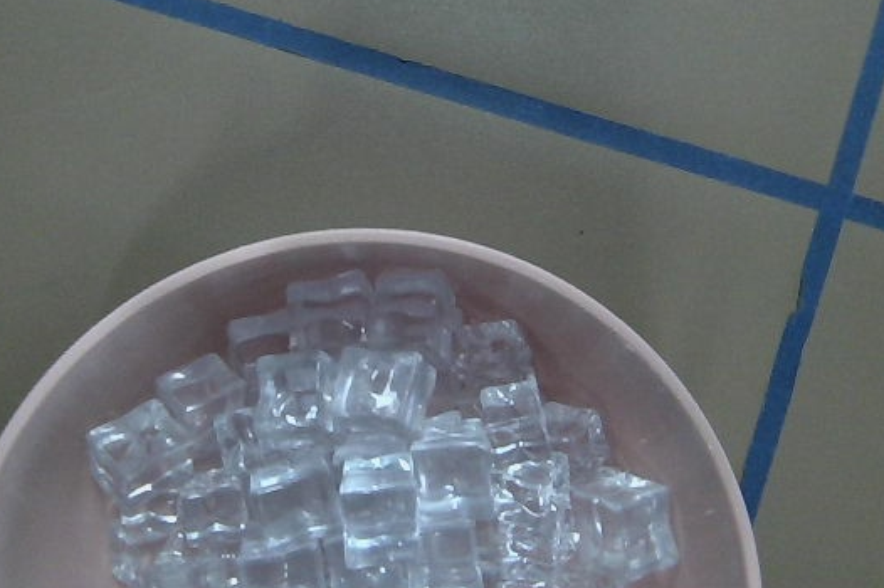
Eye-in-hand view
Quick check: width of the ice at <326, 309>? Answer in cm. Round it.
2 centimeters
